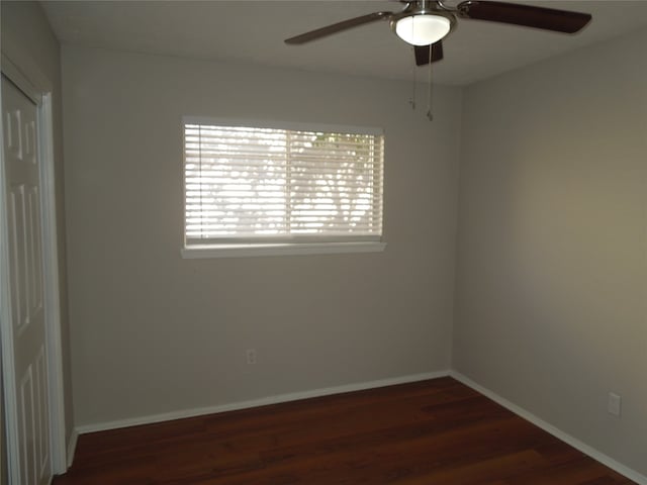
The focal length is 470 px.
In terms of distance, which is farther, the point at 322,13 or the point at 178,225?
the point at 178,225

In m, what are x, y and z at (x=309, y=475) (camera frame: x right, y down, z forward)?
(-0.08, 1.29, 2.59)

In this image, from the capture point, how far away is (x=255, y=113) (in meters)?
3.22

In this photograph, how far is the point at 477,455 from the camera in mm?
2809

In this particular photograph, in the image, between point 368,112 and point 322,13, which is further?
point 368,112

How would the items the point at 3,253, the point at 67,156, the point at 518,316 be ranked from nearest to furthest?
the point at 3,253
the point at 67,156
the point at 518,316

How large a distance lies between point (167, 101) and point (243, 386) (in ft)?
6.66

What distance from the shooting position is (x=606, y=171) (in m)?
2.68

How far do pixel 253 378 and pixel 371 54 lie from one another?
7.77ft

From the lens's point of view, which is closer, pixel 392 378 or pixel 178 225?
pixel 178 225

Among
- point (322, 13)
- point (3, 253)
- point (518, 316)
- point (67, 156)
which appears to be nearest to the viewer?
point (3, 253)

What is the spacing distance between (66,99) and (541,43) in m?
2.82

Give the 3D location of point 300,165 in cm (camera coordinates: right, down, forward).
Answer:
(-16, -56, 339)

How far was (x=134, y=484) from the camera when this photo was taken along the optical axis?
2.48m

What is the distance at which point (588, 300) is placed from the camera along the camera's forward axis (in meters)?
2.80

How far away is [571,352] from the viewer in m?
2.93

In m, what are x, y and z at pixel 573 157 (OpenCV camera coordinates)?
(1.54, -0.52, 2.87)

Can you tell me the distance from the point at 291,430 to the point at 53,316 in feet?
5.25

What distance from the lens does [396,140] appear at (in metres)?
3.64

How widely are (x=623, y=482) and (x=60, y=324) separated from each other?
3180mm

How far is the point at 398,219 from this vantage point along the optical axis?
12.2 feet

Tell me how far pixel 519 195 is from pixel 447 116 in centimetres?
94

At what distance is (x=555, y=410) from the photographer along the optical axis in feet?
10.1
